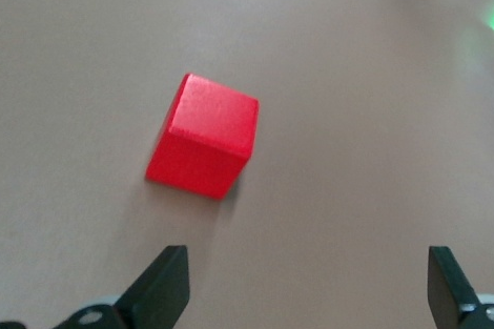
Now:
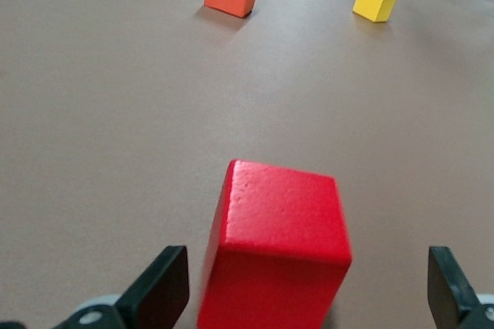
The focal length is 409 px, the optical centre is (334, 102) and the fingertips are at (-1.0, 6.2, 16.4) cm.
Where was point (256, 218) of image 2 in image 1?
[194, 117]
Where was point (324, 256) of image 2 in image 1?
[233, 150]
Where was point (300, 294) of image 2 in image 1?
[214, 170]
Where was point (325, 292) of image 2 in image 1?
[230, 172]
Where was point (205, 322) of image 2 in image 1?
[151, 173]
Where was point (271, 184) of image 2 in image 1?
[211, 96]
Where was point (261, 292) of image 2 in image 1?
[189, 163]
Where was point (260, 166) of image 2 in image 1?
[206, 82]
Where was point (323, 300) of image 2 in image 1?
[228, 176]
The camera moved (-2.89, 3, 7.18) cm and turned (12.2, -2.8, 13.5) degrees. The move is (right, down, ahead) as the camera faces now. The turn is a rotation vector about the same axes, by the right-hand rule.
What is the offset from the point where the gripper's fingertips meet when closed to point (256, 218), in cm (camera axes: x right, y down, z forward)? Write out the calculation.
Match in image 1: (194, 117)
Lens distortion: small
Without the rotation = (194, 117) rotated by (-12.2, 2.8, -13.5) degrees = (229, 236)
Shift in x = 229 - 256 = -27 px
Pixels from centre = 229 - 334 = -105 px
Depth = (focal length × move right - pixels from centre × move ahead) / shift = (409 × (-2.89) - (-105) × 7.18) / (-27) = (-1182.01 - (-753.9)) / (-27) = -428.11 / (-27) = 15.9 cm
Right of the camera = (x - centre x) × depth / focal length = (256 - 334) × 15.9 / 409 = -3.0 cm
Down from the camera = (y - centre y) × depth / focal length = (218 - 102) × 15.9 / 409 = 4.5 cm
From the fingertips = (right, down, depth) - fingertips = (-3.0, 4.5, 15.9) - (-1.0, 6.2, 16.4) = (-2.0, -1.7, -0.5) cm
Would the fingertips close on that exact spot? no
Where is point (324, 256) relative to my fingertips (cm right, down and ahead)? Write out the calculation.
Match in image 1: (233, 150)
Lens distortion: small
Without the rotation = (233, 150) rotated by (-12.2, 2.8, -13.5) degrees = (274, 262)
Shift in x = 274 - 324 = -50 px
Pixels from centre = 274 - 334 = -60 px
Depth = (focal length × move right - pixels from centre × move ahead) / shift = (409 × (-2.89) - (-60) × 7.18) / (-50) = (-1182.01 - (-430.8)) / (-50) = -751.21 / (-50) = 15.0 cm
Right of the camera = (x - centre x) × depth / focal length = (324 - 334) × 15.0 / 409 = -0.4 cm
Down from the camera = (y - centre y) × depth / focal length = (256 - 102) × 15.0 / 409 = 5.6 cm
From the fingertips = (right, down, depth) - fingertips = (-0.4, 5.6, 15.0) - (-1.0, 6.2, 16.4) = (0.6, -0.6, -1.4) cm
Would the fingertips close on that exact spot? yes
